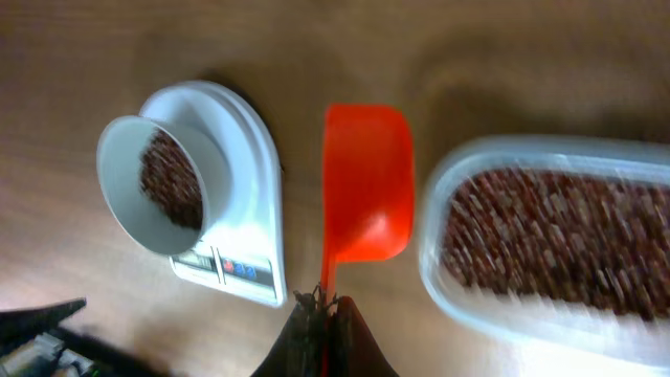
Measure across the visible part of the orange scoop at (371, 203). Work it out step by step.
Physical size ~ 2.6 cm
Edge pixels: (324, 202), (413, 204)
Size in the image = sqrt((413 - 324)**2 + (204 - 202)**2) = 89 px
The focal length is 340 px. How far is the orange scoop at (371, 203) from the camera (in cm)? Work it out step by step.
Distance = focal length * physical size / size in the image = 340 * 2.6 / 89 = 9.9 cm
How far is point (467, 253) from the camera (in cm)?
21.8
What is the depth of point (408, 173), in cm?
9.7
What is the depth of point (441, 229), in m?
0.215
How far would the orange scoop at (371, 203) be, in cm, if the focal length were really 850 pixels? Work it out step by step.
Distance = focal length * physical size / size in the image = 850 * 2.6 / 89 = 24.8 cm
